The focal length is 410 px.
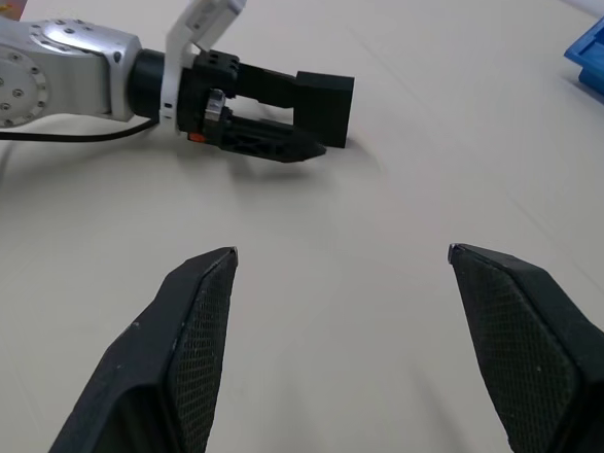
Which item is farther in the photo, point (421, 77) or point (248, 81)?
point (421, 77)

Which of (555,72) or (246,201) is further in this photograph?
(555,72)

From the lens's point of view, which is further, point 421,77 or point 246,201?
point 421,77

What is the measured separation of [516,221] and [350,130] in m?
0.148

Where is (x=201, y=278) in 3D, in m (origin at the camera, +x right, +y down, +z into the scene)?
(-0.019, 0.010, 0.078)

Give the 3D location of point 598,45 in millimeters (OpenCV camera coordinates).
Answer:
(310, -189, 417)

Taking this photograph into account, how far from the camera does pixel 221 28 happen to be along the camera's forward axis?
25.4 centimetres

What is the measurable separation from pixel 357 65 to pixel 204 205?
0.258 m

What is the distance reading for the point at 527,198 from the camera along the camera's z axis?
301mm

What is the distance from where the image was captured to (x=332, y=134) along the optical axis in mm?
317

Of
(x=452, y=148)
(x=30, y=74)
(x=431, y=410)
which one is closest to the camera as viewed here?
(x=431, y=410)

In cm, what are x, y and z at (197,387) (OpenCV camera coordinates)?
(-1.8, 2.7, 6.9)

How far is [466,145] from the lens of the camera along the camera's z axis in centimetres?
34.1

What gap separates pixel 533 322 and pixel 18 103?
11.95 inches

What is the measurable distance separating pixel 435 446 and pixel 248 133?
0.209 meters

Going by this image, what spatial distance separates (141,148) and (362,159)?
171 mm

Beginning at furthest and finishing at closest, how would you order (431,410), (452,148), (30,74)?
1. (452,148)
2. (30,74)
3. (431,410)

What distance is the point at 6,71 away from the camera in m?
0.242

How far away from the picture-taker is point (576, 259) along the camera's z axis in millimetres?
262

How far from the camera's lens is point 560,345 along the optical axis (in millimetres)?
62

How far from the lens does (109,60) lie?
0.263 metres

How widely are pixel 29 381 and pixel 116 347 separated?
0.569ft

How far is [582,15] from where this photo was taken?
57.3cm
